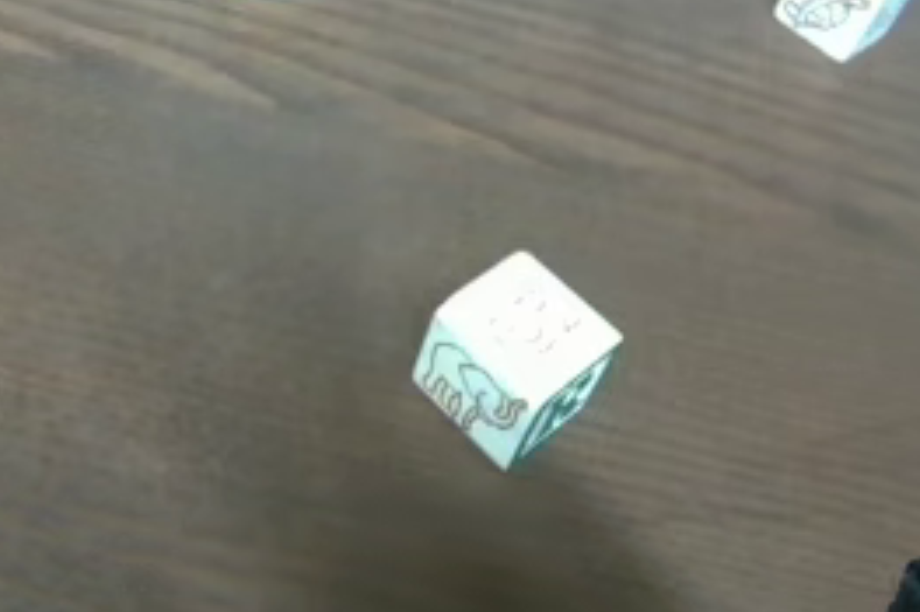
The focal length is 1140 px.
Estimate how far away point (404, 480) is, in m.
0.24
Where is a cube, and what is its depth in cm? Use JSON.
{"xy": [515, 358], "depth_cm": 23.4}
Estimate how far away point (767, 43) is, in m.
0.37
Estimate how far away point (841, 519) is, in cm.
25.7
